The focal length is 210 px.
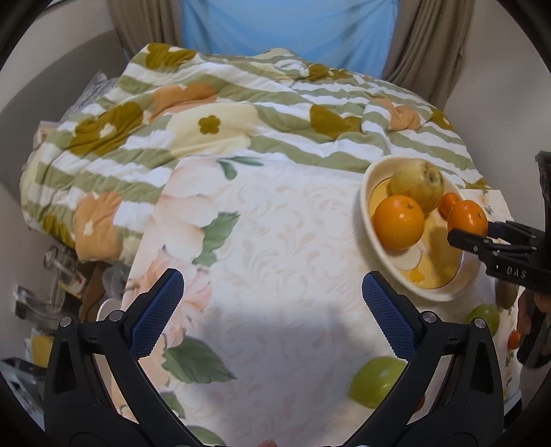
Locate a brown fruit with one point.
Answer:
(506,296)

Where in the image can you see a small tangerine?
(450, 203)

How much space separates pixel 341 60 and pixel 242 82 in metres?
0.846

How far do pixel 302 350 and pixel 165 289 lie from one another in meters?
0.138

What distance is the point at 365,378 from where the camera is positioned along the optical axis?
11.7 centimetres

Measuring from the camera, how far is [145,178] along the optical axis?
19.40 inches

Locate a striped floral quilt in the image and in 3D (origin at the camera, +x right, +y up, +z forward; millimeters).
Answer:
(207, 113), at (-200, 287, 564)

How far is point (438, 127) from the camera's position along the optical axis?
70.8cm

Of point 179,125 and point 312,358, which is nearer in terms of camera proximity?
point 312,358

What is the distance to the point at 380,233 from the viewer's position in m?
0.192

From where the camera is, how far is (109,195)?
46.6cm

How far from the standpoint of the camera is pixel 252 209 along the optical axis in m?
0.235

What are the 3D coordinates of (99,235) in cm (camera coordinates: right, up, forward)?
(-45.8, -6.6, 41.1)

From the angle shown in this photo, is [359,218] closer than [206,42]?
Yes

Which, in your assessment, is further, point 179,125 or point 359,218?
point 179,125

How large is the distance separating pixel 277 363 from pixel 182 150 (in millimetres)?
563

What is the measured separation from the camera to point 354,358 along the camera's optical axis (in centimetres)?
15.3

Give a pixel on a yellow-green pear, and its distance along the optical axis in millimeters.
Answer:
(418, 184), 195 millimeters

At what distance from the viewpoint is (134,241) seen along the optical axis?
16.32 inches

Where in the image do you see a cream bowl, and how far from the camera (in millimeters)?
[370,186], 236 millimeters

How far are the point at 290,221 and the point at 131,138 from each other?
689mm

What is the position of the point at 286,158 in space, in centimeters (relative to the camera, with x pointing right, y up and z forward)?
(2.9, 12.9, 51.7)
